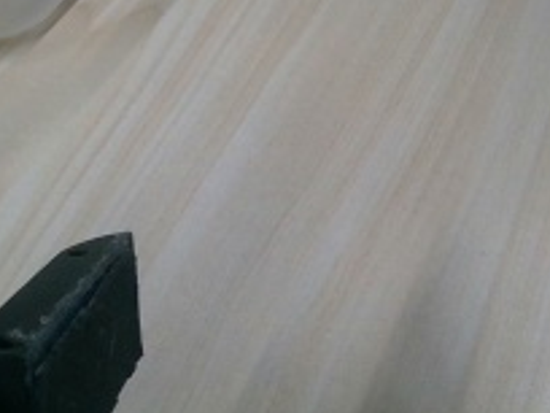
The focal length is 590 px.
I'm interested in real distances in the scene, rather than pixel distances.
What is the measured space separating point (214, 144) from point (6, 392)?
113 mm

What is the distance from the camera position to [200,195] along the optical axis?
6.34 inches

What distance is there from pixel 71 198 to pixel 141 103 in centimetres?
3.6

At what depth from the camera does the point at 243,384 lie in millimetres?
135

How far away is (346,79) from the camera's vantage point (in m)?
0.18

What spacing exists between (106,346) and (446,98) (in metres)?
0.13

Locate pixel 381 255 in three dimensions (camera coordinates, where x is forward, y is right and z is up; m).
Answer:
(0.151, 0.028, -0.013)

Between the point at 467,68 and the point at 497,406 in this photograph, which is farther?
the point at 467,68

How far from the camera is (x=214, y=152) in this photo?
0.17 metres

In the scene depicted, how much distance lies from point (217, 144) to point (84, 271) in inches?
3.68

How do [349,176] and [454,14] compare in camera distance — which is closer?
[349,176]

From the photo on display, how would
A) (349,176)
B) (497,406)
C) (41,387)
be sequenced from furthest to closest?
(349,176) → (497,406) → (41,387)

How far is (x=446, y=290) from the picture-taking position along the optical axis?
14.6 cm

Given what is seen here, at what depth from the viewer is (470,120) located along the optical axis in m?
0.17

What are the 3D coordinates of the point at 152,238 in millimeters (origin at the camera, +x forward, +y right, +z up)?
(155, -32, -9)

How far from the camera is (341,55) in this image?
18.5 centimetres

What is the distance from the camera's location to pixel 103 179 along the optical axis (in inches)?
6.46

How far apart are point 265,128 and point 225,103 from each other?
15 millimetres

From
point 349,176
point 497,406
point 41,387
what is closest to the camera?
point 41,387

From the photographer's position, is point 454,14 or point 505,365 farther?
point 454,14

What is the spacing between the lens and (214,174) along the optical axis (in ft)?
0.54

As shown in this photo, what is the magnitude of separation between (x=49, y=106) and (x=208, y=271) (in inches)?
2.89

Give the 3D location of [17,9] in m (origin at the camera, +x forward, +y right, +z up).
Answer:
(0.175, -0.075, 0.057)
